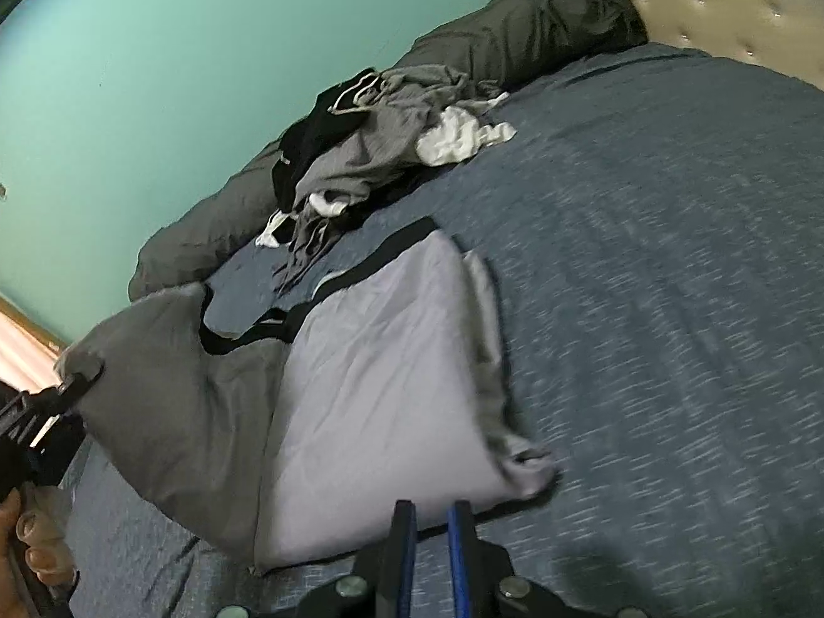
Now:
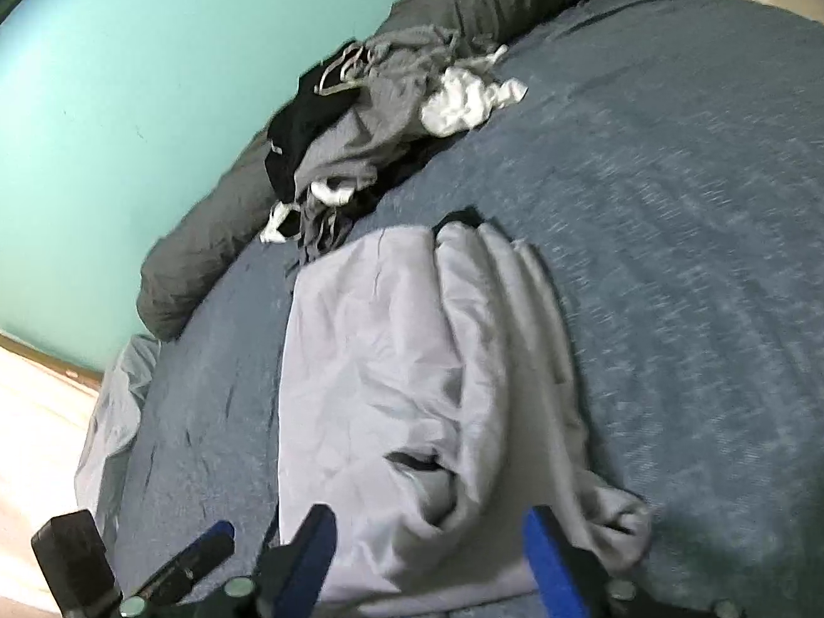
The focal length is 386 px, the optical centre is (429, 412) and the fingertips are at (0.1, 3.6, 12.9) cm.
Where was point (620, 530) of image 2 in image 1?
[525, 466]
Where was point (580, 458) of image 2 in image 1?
[497, 417]
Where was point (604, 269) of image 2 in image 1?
[544, 277]
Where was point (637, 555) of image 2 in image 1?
[538, 490]
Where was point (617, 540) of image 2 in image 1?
[521, 473]
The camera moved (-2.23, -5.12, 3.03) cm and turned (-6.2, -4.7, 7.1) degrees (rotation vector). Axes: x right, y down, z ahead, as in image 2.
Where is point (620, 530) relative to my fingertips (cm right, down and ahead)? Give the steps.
Match in image 1: (525, 466)
Lens distortion: too large to triangulate
Depth ≈ 15.8 cm
Right of the camera ≈ 8.9 cm
Down from the camera ≈ 5.5 cm
Offset = (right, down, depth) − fingertips = (8.9, 5.5, 15.8) − (0.1, 3.6, 12.9) = (8.8, 1.9, 2.9) cm
Would the fingertips close on that exact spot? no
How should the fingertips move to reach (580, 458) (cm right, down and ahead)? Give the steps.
Match in image 1: (497, 417)
Lens distortion: small
With the camera's turn undone = (497, 417) rotated by (6.2, 4.7, -7.1) degrees = (528, 364)
Shift in y = 364 − 458 = -94 px
Pixels from centre = 364 − 412 = -48 px
Depth = (focal length × move down − pixels from centre × move ahead) ÷ shift = (386 × (-5.12) − (-48) × 3.03) ÷ (-94) = (-1976.32 − (-145.44)) ÷ (-94) = -1830.88 ÷ (-94) = 19.5 cm
Right of the camera ≈ 8.2 cm
Down from the camera ≈ 2.5 cm
Offset = (right, down, depth) − fingertips = (8.2, 2.5, 19.5) − (0.1, 3.6, 12.9) = (8.1, -1.1, 6.6) cm
Would the fingertips close on that exact spot? no
